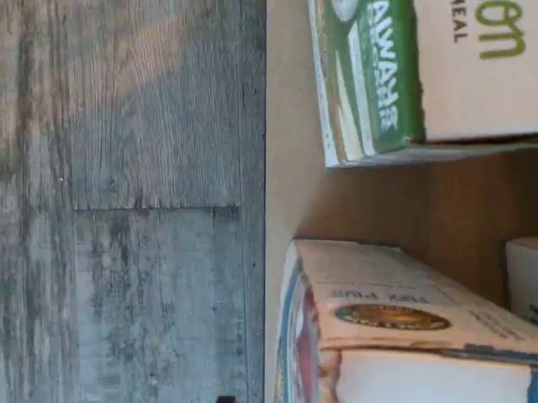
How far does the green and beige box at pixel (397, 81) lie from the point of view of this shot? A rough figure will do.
I'd estimate 11 centimetres.
